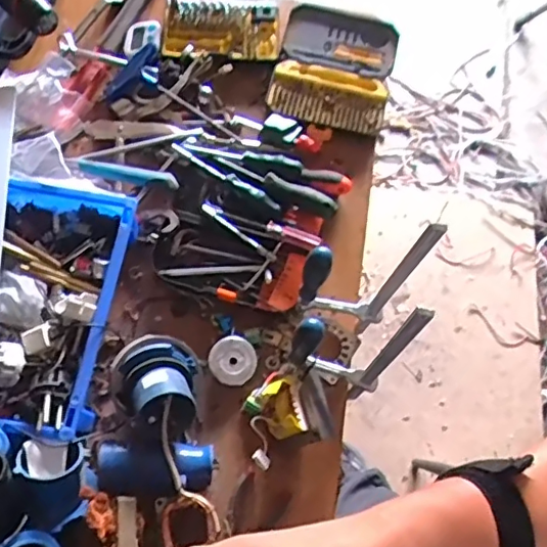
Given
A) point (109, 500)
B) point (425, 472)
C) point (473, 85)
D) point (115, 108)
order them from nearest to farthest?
point (109, 500) → point (115, 108) → point (425, 472) → point (473, 85)

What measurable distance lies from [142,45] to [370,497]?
3.280 feet

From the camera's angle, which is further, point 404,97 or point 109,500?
point 404,97

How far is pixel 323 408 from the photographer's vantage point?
71.7 cm

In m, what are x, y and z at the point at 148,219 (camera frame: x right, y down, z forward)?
(-0.178, -0.077, 0.828)

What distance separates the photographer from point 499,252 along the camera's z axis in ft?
5.598

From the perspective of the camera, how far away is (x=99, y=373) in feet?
2.517

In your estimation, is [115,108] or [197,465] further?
[115,108]

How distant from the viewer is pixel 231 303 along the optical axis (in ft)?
2.626

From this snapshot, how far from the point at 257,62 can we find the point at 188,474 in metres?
0.664

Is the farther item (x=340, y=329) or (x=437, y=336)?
(x=437, y=336)

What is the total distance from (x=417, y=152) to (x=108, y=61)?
1.130 m

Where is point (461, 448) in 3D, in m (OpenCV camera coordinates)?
(0.473, 0.439, 1.459)

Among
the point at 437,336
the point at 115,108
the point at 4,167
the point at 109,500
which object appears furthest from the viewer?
the point at 437,336

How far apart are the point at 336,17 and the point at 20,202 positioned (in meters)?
0.583

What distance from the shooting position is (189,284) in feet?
2.642

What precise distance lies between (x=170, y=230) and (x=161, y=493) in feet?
1.147

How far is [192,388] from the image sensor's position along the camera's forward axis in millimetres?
729

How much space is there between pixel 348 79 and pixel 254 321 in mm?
423

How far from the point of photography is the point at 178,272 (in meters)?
0.812

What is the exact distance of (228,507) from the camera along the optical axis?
70.1 cm

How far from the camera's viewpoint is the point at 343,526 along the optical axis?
249 mm

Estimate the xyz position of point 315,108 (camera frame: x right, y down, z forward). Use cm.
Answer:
(6.7, -26.4, 93.0)
